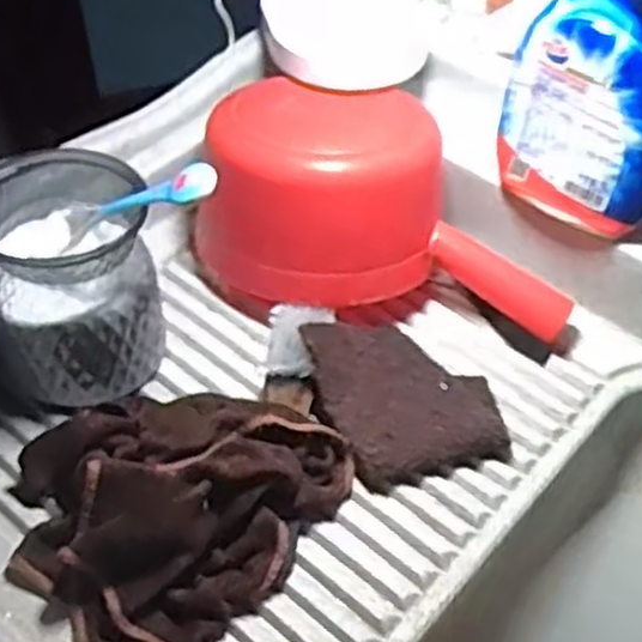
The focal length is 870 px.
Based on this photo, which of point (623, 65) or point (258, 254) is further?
point (258, 254)

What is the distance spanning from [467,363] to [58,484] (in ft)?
0.931

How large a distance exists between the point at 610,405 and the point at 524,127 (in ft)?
0.657

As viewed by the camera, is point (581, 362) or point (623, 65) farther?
point (581, 362)

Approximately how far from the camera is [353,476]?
52.3 centimetres

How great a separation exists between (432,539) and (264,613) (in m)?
0.111

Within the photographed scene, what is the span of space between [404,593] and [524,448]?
0.135 meters

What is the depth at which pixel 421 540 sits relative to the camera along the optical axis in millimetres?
506

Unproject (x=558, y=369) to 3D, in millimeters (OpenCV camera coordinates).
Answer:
(169, 34, 612)

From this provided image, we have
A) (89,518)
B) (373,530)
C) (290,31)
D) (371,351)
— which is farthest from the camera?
(290,31)

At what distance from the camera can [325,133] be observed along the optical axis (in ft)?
1.964

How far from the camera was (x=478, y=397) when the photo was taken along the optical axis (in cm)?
57.0

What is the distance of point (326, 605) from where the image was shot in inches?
18.49

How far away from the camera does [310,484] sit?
506 millimetres

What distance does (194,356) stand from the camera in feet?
1.930

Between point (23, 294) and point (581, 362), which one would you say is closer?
point (23, 294)

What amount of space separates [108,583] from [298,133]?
318mm

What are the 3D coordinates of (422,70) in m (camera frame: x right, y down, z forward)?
(0.079, -0.196, 0.685)

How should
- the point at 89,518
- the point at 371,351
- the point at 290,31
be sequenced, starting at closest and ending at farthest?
the point at 89,518 → the point at 371,351 → the point at 290,31

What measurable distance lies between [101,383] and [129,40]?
99.6cm

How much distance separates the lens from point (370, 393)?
548 mm

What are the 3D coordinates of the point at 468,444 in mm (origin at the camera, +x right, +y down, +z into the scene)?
(93, 78, 540)

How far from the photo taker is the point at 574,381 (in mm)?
605
